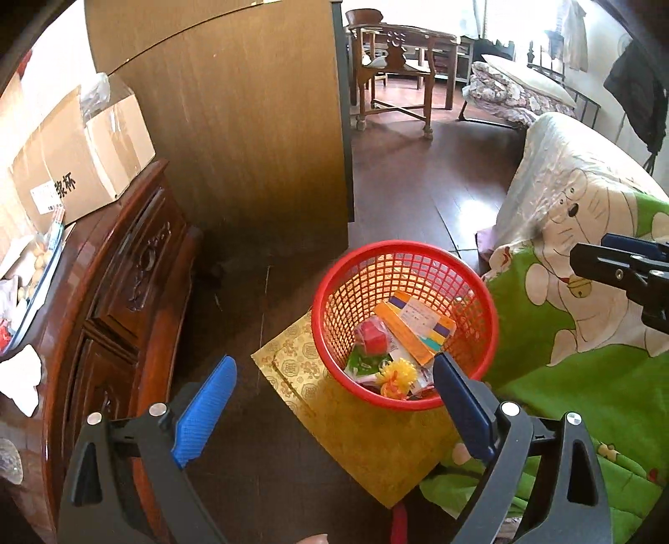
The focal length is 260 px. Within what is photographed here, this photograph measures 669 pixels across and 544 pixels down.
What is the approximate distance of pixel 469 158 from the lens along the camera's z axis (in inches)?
44.61

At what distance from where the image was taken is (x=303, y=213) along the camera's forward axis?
678 mm

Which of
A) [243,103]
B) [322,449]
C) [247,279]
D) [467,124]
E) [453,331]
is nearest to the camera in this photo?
[453,331]

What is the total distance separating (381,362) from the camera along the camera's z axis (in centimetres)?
32.1

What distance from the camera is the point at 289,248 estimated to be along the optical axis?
78.1cm

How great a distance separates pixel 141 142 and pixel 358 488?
887mm

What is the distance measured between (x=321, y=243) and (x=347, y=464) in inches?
23.82

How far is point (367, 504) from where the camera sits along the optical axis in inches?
15.58

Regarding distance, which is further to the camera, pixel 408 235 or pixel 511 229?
pixel 408 235

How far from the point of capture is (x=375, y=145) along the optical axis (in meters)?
1.234

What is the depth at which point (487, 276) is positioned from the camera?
1.292 feet

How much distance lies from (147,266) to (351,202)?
52.3 centimetres

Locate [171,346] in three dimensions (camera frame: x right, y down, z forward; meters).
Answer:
(-0.343, 0.131, 0.450)

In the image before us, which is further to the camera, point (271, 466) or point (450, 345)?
point (271, 466)

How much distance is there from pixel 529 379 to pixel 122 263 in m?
0.627

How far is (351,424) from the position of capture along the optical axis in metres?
0.358

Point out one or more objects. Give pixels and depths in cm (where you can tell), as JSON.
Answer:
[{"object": "bed", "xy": [586, 335]}, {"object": "red basket", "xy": [404, 323], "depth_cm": 33.8}, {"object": "yellow box", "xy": [367, 434], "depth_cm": 34.6}]

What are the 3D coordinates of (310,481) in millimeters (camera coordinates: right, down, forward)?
(-54, 428, 438)
